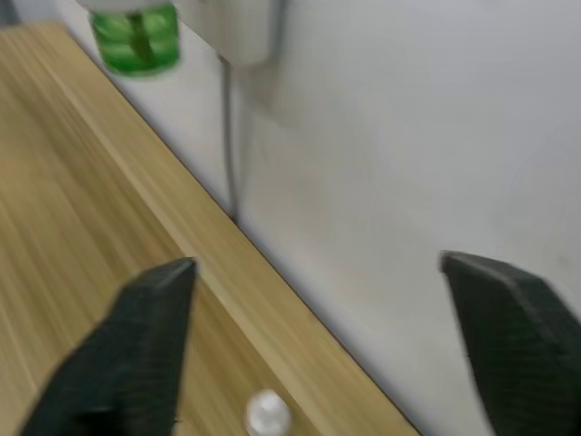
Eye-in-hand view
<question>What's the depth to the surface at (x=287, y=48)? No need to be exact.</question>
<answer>25 cm</answer>
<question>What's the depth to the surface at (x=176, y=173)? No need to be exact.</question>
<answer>43 cm</answer>
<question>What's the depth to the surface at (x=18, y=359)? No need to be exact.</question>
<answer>30 cm</answer>
